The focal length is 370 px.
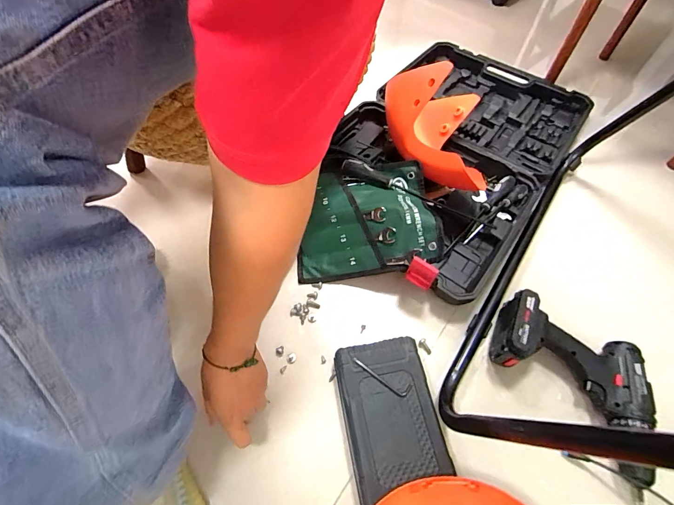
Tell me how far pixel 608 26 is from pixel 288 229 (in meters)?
1.205

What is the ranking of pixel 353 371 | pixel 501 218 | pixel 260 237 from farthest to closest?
1. pixel 501 218
2. pixel 353 371
3. pixel 260 237

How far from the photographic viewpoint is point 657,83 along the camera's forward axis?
1.639 m

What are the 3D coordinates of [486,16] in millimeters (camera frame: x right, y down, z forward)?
(597, -948, 1440)

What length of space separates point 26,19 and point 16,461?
264 millimetres

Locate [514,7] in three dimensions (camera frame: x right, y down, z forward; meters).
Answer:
(0.683, -0.940, 1.379)

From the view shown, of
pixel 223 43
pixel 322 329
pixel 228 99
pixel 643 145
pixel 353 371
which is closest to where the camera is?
pixel 223 43

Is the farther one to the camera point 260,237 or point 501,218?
point 501,218

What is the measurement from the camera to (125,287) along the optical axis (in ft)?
0.724

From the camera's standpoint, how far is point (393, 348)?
521 mm

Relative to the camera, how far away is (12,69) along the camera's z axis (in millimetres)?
142

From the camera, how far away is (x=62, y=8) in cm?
15.9

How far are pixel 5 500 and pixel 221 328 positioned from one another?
0.596 feet

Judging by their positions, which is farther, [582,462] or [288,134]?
[582,462]

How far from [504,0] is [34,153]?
1409mm

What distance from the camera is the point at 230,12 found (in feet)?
0.512

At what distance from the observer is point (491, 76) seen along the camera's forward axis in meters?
0.890

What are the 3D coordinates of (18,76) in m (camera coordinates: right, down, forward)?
(-0.127, -0.071, 0.145)

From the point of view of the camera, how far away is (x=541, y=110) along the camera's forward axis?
84.0 cm

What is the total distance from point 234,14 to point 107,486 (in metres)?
0.378

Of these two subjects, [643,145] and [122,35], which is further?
[643,145]

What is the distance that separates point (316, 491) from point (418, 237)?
37.4cm

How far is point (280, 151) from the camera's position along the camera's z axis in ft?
0.686
